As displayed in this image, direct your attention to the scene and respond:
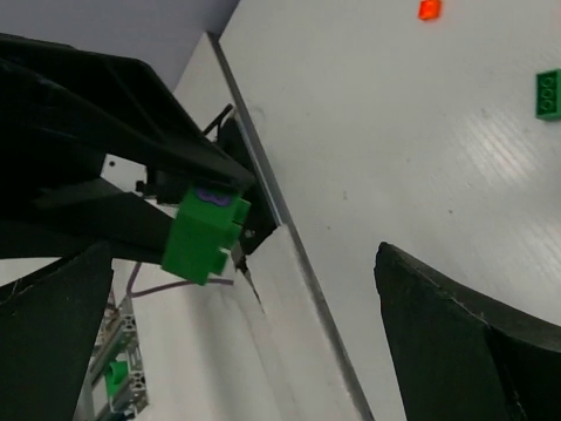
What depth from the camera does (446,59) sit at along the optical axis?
394mm

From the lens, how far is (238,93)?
0.671 metres

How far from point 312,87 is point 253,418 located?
1.373 feet

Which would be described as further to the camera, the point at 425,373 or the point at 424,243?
the point at 424,243

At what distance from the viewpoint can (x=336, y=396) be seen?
1.521 feet

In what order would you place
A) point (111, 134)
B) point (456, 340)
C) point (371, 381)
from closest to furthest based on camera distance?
point (456, 340) → point (111, 134) → point (371, 381)

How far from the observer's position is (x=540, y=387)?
0.207 ft

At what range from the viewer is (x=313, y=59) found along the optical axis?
53.8 cm

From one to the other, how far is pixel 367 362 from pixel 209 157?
0.329 meters

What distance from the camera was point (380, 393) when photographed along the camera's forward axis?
16.80 inches

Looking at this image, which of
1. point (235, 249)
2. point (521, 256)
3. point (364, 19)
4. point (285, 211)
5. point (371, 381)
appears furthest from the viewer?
point (235, 249)

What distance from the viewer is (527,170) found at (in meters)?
0.335

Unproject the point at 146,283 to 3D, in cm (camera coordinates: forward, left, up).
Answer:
(89.9, 26.4, -14.3)

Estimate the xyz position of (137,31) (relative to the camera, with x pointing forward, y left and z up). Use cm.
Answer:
(72.9, 23.4, 29.3)

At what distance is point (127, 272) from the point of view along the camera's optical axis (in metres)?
0.987

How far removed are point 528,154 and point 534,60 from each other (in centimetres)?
6.8

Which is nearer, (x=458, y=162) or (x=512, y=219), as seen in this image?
(x=512, y=219)

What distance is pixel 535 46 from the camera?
335 millimetres

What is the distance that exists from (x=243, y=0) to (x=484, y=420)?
2.317ft

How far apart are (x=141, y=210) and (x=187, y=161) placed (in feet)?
0.166

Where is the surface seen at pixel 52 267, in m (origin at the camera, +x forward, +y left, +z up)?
(0.113, 0.058, -0.014)

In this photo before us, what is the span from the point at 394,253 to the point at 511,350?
6.2 centimetres

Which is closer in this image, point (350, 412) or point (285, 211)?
point (350, 412)
